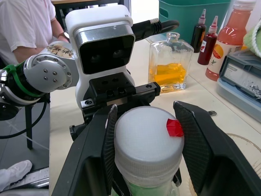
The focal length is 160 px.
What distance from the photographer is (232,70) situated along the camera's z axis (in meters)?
0.372

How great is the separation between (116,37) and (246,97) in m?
0.355

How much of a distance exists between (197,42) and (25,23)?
795 mm

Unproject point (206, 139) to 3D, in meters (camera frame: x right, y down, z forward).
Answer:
(0.030, 0.017, 0.062)

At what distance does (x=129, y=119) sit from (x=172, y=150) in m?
0.028

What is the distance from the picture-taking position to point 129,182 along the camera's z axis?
0.298 feet

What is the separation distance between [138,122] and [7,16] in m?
0.933

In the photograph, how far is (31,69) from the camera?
0.207m

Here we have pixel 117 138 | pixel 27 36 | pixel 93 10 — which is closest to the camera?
pixel 117 138

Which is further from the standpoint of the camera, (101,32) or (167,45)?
(167,45)

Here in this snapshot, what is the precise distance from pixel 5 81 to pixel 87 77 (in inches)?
6.29

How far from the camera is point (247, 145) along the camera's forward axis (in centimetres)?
19.6

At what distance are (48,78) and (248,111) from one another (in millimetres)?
389

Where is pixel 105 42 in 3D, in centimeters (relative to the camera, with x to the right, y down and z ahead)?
(-1.7, -3.5, 10.5)

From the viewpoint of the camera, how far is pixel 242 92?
357mm

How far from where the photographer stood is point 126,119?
90 millimetres

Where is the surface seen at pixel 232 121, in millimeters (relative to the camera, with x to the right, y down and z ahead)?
(220, 53, 340)

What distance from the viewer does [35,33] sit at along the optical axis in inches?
32.69

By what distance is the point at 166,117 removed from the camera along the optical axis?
0.284 feet

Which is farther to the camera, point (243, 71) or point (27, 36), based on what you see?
point (27, 36)

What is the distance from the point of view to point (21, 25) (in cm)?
75.9

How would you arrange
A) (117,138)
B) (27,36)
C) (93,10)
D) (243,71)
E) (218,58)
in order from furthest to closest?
(27,36) > (218,58) > (243,71) > (93,10) > (117,138)

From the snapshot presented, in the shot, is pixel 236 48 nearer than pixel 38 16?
Yes
